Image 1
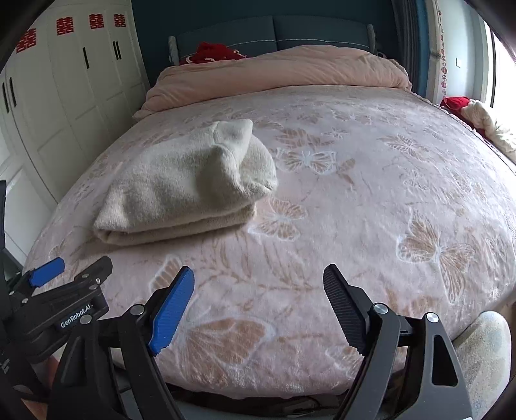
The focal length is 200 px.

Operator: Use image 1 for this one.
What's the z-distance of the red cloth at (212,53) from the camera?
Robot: 40.0 in
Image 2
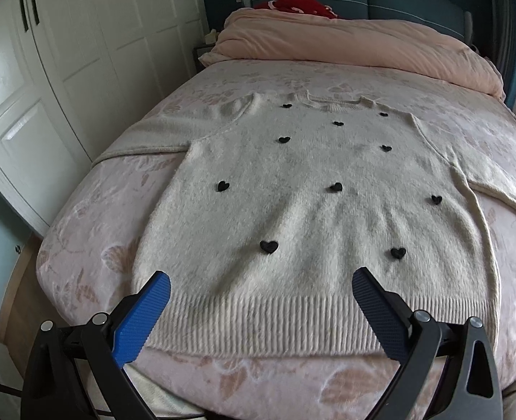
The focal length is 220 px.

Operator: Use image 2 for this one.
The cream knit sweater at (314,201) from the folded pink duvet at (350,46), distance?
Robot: 32.8 in
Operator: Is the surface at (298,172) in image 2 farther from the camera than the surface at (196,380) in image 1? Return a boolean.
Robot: True
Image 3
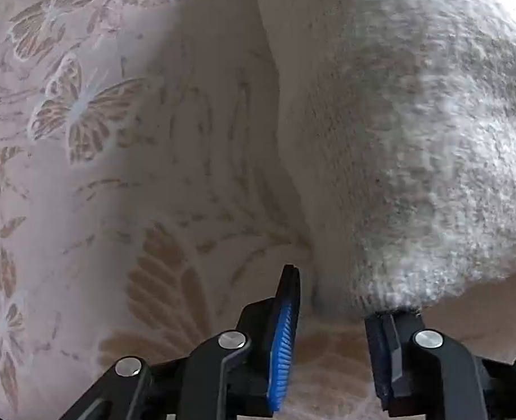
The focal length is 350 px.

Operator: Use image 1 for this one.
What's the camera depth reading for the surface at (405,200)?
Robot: 9.3 in
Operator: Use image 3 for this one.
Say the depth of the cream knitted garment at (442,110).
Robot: 3.7 in
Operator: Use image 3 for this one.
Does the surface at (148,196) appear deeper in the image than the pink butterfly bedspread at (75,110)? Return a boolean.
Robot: False
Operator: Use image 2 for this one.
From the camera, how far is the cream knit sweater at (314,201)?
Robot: 10.8 in
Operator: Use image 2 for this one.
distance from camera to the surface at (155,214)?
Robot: 11.2 in
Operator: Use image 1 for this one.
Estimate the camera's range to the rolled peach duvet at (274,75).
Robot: 32.5 in
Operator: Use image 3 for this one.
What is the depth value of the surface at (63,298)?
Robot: 7.0 in
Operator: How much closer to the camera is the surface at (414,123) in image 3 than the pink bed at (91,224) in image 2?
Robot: 8.0 in
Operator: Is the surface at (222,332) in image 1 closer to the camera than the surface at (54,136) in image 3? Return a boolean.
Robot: True
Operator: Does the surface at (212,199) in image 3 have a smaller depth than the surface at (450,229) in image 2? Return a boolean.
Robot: True
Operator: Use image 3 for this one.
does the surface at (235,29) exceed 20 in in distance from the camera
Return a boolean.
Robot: False
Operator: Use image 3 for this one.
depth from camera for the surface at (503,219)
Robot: 3.7 in
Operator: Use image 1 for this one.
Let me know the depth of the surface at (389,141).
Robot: 14.7 in
